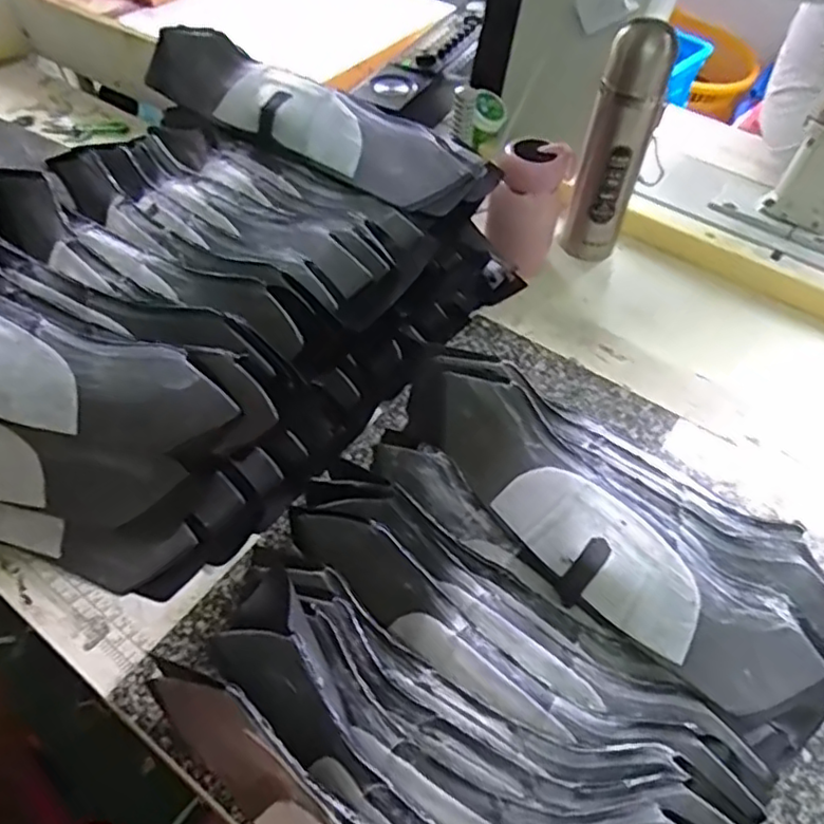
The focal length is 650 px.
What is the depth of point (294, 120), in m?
0.549
